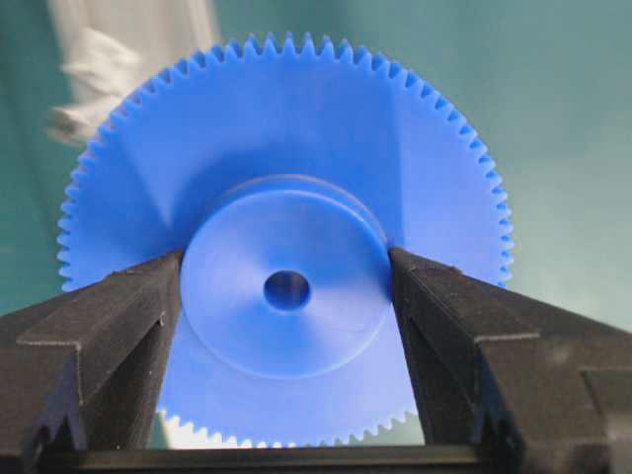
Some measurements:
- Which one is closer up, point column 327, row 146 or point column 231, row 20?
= point column 327, row 146
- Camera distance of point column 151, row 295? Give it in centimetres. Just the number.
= 13.9
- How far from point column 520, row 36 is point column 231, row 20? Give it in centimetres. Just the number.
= 13.4
